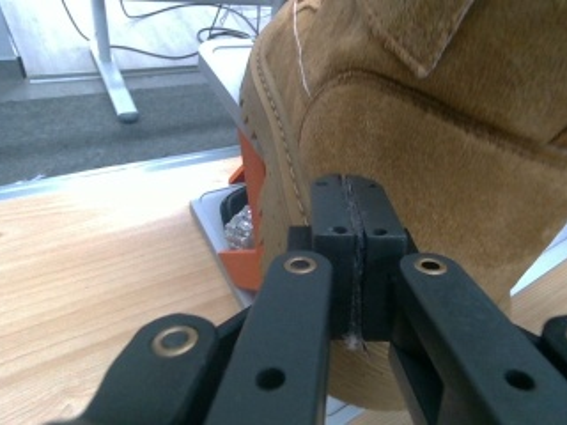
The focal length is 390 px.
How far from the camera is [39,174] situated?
3.881 feet

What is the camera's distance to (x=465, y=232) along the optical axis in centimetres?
13.0

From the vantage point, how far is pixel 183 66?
1729mm

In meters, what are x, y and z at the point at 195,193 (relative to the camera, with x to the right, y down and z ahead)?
(-0.091, -0.020, 0.415)

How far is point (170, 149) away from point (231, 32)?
98.0 cm

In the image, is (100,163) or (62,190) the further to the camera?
(100,163)

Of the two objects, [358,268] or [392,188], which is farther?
[392,188]

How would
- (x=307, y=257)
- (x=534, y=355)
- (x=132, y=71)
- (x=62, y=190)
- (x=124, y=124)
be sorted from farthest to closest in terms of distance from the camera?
1. (x=132, y=71)
2. (x=124, y=124)
3. (x=62, y=190)
4. (x=307, y=257)
5. (x=534, y=355)

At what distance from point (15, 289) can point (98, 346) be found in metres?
0.081

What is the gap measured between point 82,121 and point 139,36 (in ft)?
2.132

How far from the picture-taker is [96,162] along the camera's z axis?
1.259 m

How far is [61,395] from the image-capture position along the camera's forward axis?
0.894 ft

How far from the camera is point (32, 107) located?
1354mm

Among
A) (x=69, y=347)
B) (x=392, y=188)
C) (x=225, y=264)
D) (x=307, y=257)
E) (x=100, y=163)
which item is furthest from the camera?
(x=100, y=163)

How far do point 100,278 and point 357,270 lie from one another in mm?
300

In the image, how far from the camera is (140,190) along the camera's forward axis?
405 mm

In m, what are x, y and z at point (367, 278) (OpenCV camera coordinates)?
(0.019, 0.015, 0.086)

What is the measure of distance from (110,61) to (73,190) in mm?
1386

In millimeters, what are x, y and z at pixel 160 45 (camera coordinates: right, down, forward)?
(-553, -760, 1794)

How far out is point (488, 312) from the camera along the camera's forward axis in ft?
0.200

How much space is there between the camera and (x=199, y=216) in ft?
1.261

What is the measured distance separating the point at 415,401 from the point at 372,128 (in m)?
0.087

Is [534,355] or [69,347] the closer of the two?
[534,355]
